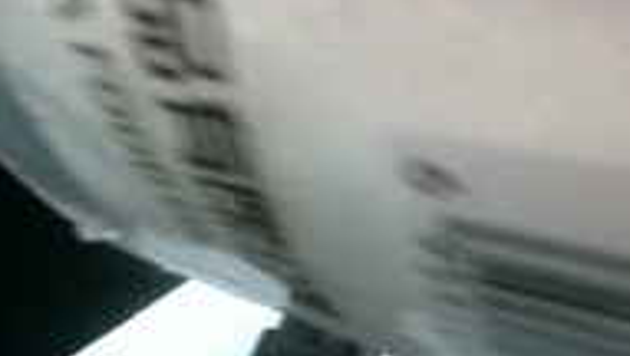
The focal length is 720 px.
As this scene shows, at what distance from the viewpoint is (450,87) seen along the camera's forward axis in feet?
0.173

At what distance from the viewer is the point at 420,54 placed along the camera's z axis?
0.059 meters

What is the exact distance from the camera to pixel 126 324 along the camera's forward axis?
42.8 centimetres

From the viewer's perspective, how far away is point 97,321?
1.462 ft

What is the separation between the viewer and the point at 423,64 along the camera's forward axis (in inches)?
2.33

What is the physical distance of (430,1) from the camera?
58 millimetres
